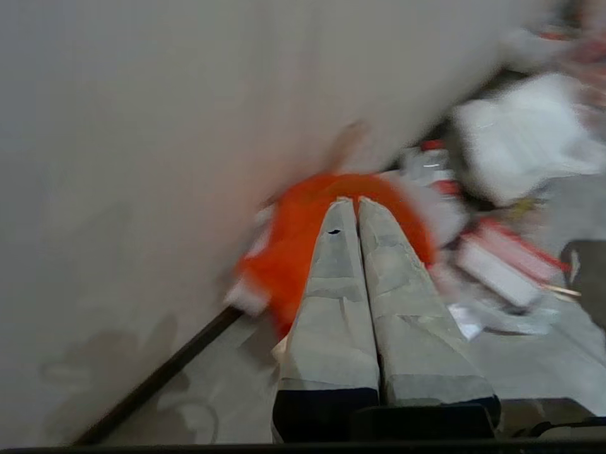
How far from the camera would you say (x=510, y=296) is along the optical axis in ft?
2.174

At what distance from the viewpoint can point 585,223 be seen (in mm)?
811

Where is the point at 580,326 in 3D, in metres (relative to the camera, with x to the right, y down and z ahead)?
(0.505, 0.181, 0.714)

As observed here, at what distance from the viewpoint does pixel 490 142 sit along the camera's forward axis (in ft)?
2.510

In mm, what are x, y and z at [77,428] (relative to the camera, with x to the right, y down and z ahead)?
(-333, 299, 609)

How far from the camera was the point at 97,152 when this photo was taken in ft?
1.038

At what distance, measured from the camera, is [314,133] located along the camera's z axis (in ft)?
1.755

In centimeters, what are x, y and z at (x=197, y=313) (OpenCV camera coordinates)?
(-16.6, 13.7, 64.8)

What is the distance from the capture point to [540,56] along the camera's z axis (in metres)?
0.862

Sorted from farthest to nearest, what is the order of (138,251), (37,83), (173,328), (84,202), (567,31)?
(567,31) → (173,328) → (138,251) → (84,202) → (37,83)

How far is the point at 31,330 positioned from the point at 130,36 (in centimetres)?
29.6

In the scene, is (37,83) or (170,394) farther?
(170,394)

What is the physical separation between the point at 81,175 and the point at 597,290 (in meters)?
0.857

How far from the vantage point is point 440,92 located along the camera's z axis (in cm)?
78.5

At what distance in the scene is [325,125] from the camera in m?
0.539

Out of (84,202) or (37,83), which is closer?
(37,83)

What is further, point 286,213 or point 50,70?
point 286,213

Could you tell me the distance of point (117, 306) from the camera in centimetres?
47.6

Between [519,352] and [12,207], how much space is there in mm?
748

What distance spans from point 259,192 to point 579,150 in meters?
0.611

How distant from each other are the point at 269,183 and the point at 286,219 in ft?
0.240

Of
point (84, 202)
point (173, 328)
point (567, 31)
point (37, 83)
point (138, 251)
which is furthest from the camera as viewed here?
point (567, 31)

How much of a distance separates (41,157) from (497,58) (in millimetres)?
931
